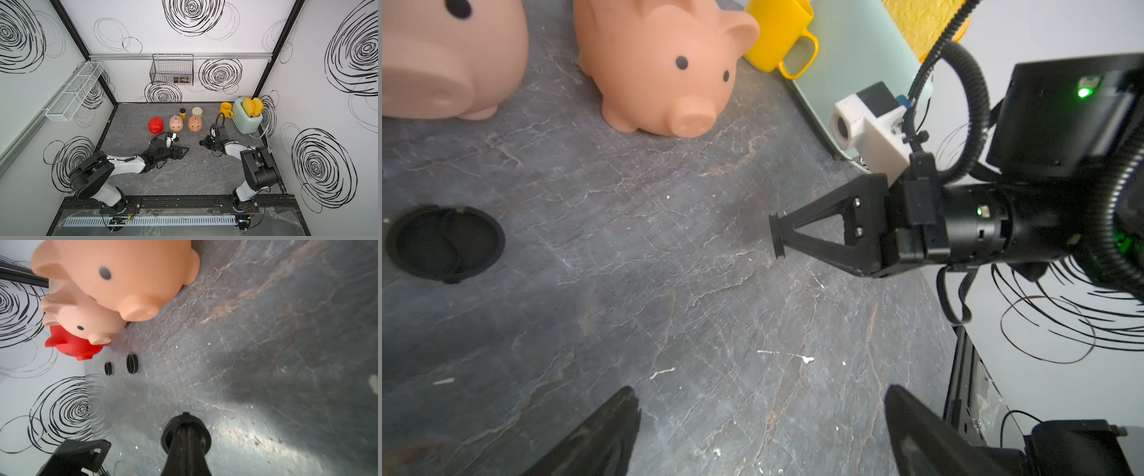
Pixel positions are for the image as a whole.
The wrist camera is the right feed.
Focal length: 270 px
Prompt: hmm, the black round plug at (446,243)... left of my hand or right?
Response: left

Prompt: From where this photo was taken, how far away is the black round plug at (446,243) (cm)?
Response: 12.4

